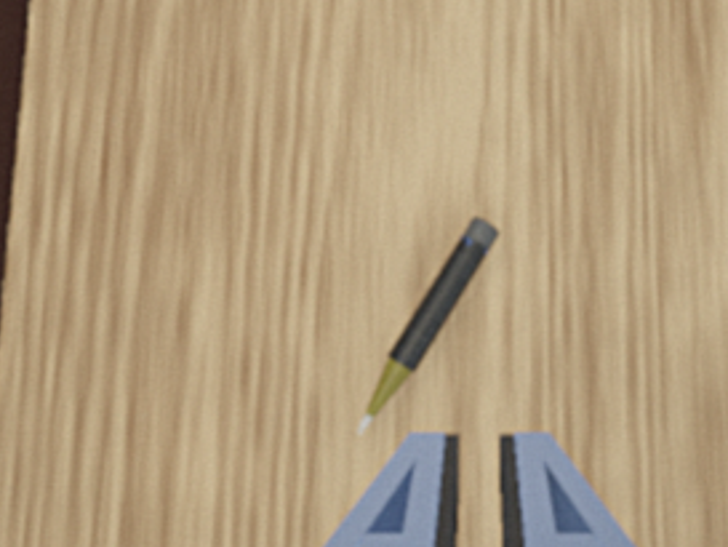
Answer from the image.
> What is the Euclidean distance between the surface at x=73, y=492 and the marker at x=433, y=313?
Close to 18.7cm.
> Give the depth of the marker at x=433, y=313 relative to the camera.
Depth: 38.1cm.
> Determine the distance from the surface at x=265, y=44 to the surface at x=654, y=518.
Roughly 31.3cm.
